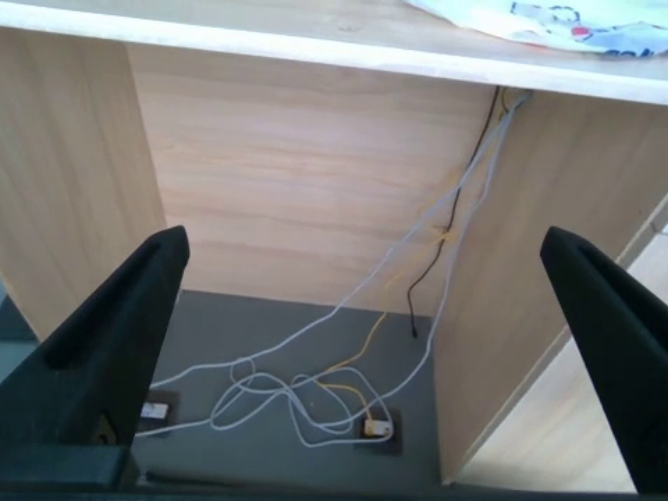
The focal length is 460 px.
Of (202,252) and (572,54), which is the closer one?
(572,54)

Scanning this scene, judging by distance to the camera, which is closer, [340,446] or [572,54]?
[572,54]

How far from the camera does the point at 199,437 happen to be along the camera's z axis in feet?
3.578

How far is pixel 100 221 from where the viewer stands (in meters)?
0.865

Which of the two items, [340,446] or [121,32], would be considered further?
[340,446]

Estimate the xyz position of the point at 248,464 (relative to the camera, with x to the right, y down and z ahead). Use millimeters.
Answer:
(-200, 501, 1059)

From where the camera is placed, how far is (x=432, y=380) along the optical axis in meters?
1.214

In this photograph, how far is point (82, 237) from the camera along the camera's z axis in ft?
2.668

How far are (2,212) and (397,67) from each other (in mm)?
576

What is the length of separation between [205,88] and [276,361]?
70.6cm

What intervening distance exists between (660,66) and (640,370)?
0.350 metres

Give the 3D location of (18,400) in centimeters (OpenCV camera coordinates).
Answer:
(-5.2, 2.5, 7.5)

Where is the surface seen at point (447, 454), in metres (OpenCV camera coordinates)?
(0.260, 0.467, 1.033)

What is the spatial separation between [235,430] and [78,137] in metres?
0.742

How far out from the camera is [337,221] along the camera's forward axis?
1130 mm

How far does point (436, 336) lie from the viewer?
1244mm

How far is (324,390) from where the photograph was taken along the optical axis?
3.884ft

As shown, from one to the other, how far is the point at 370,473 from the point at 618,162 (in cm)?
86.0

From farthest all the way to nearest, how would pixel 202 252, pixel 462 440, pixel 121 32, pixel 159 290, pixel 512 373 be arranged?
pixel 202 252
pixel 462 440
pixel 512 373
pixel 121 32
pixel 159 290

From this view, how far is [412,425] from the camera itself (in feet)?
3.732

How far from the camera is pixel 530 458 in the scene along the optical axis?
33.33 inches

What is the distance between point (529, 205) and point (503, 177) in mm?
142

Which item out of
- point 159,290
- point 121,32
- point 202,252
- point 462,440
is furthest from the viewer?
point 202,252
